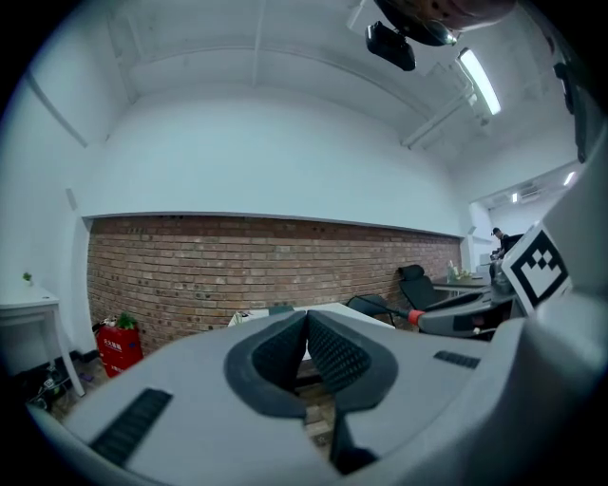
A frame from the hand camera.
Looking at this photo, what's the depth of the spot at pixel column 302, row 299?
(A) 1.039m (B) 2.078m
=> (A) 1.039m
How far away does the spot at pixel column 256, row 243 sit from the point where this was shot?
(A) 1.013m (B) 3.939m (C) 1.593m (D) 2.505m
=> (A) 1.013m
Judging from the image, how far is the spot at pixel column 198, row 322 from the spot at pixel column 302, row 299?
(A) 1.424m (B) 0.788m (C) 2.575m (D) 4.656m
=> (B) 0.788m
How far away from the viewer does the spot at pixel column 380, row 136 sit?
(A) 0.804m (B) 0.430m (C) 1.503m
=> (C) 1.503m
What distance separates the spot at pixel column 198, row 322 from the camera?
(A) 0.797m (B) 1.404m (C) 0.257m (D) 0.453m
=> (A) 0.797m
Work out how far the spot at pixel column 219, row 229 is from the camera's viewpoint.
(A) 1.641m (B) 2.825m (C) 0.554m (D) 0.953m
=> (D) 0.953m
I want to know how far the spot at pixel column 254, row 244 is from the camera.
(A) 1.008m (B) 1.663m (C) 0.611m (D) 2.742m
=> (A) 1.008m
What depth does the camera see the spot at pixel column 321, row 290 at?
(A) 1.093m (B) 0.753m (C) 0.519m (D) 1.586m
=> (A) 1.093m
